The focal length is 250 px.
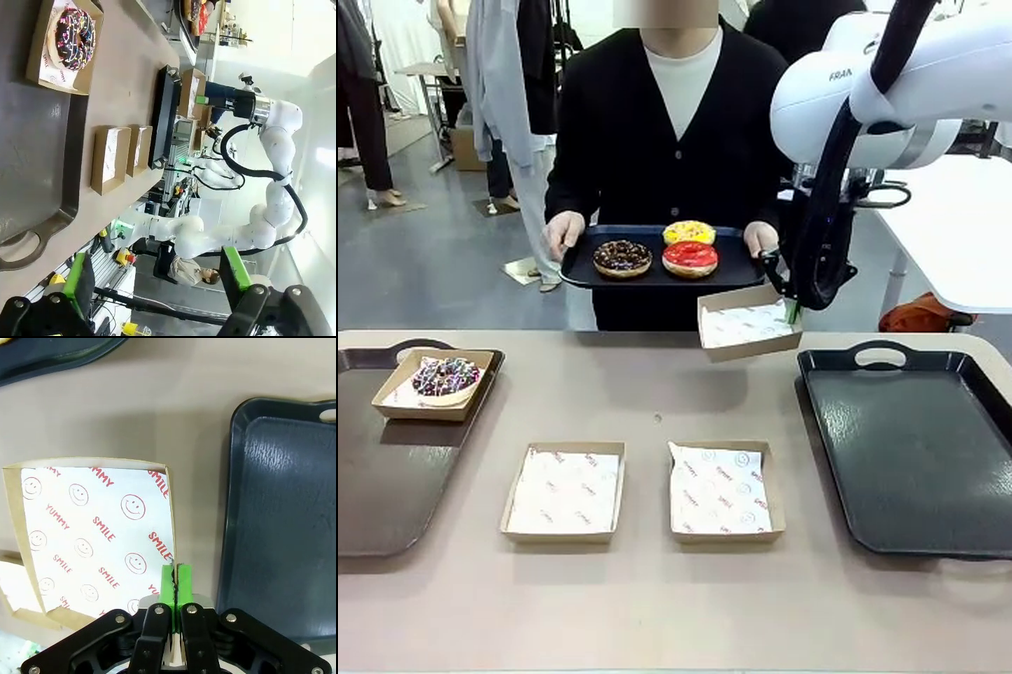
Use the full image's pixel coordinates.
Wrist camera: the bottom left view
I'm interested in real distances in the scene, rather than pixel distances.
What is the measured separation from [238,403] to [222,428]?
3.2 centimetres

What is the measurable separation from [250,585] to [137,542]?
22.8cm

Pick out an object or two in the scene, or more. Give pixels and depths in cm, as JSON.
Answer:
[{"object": "held box", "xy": [94, 541], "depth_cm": 16.7}]

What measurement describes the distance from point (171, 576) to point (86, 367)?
0.830 feet

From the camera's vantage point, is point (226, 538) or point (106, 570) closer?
point (106, 570)

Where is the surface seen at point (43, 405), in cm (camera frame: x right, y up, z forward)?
(-15.8, 12.8, 27.9)

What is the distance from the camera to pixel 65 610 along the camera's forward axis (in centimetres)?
19.6

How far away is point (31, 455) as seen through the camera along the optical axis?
0.306m

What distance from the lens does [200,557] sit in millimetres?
320

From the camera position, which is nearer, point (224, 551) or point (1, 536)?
point (224, 551)

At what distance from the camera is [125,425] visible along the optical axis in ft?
0.898

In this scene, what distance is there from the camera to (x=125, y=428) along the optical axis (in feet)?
0.902

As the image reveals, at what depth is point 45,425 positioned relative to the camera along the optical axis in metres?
0.288

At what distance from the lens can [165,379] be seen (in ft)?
0.815

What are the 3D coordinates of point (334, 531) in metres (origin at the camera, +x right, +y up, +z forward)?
(0.214, -0.032, 0.278)

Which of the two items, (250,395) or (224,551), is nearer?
(250,395)

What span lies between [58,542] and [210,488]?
177 mm

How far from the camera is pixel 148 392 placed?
0.841 ft
